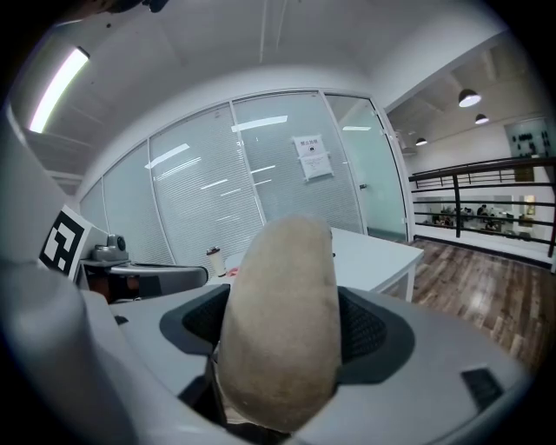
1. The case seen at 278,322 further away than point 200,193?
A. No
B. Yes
A. No
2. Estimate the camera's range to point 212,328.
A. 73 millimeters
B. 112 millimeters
A. 73 millimeters
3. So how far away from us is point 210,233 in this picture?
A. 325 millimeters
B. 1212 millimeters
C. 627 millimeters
B. 1212 millimeters
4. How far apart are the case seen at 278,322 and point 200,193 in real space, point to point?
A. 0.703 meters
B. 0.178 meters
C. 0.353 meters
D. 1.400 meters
D. 1.400 meters
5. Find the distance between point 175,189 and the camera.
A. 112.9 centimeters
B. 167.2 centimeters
A. 112.9 centimeters
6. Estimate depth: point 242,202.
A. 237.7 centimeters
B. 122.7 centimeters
B. 122.7 centimeters
